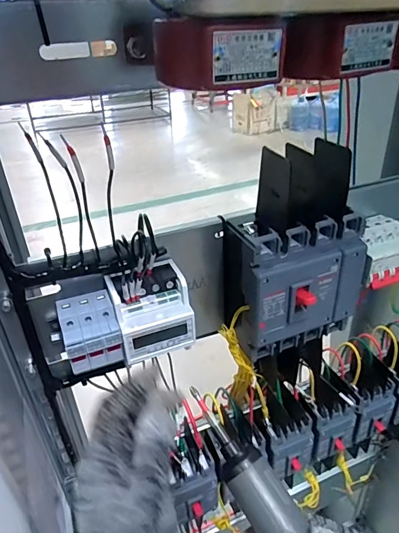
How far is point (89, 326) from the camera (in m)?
0.374
